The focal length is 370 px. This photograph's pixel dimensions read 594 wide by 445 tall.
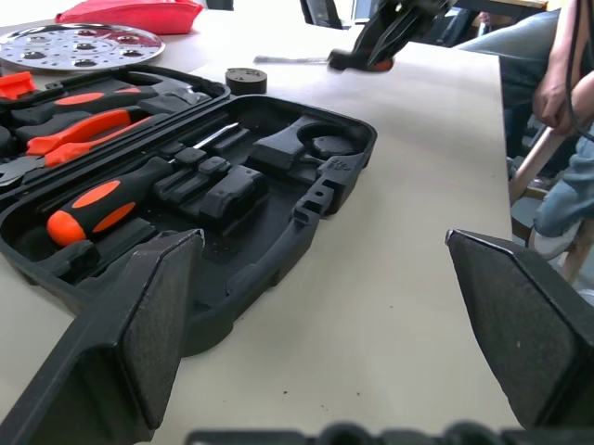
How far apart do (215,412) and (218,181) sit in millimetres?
147

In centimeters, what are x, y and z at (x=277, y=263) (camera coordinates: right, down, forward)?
(-0.9, 2.1, 18.5)

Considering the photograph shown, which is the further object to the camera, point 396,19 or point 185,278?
point 396,19

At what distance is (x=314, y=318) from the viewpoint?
0.189 m

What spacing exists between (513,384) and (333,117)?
264 mm

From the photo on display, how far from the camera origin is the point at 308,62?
0.523 m

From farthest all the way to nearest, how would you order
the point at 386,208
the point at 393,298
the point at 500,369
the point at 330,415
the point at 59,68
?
1. the point at 59,68
2. the point at 386,208
3. the point at 393,298
4. the point at 330,415
5. the point at 500,369

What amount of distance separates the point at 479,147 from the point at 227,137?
9.34 inches

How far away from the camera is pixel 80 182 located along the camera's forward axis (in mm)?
225

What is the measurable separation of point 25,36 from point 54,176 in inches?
15.83

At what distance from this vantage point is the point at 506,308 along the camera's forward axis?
75 millimetres

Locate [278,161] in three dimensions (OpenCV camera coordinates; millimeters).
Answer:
(-13, -44, 267)

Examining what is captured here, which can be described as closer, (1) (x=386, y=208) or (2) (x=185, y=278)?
(2) (x=185, y=278)

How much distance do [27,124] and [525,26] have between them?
1.037 metres

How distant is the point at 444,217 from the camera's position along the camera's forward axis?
26.2 centimetres

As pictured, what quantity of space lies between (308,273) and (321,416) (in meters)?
0.081

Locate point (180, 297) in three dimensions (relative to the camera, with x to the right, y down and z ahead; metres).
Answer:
(-0.027, 0.018, 0.086)

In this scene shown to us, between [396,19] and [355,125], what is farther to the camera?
[396,19]

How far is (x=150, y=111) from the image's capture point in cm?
32.2

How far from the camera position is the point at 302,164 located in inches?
10.75

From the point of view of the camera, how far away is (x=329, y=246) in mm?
232

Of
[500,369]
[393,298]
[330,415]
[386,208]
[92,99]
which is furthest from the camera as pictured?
[92,99]

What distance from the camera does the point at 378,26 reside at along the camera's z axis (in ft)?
1.204
